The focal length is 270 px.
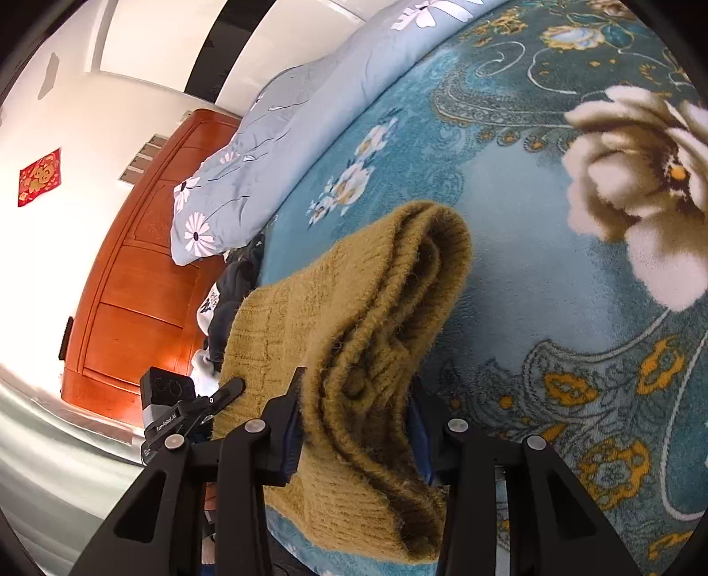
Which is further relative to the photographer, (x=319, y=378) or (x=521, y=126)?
(x=521, y=126)

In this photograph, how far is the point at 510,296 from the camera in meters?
0.133

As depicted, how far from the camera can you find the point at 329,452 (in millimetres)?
91

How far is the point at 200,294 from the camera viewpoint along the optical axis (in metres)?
0.980

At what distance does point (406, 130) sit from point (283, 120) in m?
0.799

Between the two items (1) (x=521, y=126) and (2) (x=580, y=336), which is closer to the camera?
(2) (x=580, y=336)

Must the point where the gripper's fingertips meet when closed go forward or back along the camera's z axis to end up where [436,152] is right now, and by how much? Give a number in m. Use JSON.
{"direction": "forward", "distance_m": 0.095}

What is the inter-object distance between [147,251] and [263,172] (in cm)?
61.0

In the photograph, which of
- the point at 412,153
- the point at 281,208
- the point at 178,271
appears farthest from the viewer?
the point at 178,271

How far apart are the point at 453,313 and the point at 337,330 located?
3.74 inches

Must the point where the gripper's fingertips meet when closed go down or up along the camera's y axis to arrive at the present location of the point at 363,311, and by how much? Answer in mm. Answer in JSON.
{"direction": "up", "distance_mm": 34}

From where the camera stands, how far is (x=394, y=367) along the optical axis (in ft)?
0.341

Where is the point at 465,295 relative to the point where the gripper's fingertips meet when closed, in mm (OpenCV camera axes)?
(70, -42, 31)

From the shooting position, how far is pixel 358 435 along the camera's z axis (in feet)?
0.310

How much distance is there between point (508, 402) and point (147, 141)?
1928 millimetres

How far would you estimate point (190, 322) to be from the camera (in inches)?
36.54

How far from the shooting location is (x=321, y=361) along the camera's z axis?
9.6cm

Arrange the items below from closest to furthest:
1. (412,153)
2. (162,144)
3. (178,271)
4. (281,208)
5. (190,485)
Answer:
(190,485) → (412,153) → (281,208) → (178,271) → (162,144)

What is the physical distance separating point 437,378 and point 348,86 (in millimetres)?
516

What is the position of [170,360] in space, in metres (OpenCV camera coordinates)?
(-0.683, 0.207, 0.834)

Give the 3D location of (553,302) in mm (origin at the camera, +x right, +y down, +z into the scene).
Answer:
(101, -1, 110)

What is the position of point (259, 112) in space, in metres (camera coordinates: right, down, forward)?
(-0.396, -0.818, 0.895)

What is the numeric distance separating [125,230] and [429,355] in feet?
4.201

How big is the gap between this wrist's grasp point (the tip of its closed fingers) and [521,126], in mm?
218

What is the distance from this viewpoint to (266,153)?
790 mm

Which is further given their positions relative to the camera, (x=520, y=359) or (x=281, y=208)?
(x=281, y=208)

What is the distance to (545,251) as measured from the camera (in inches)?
4.70
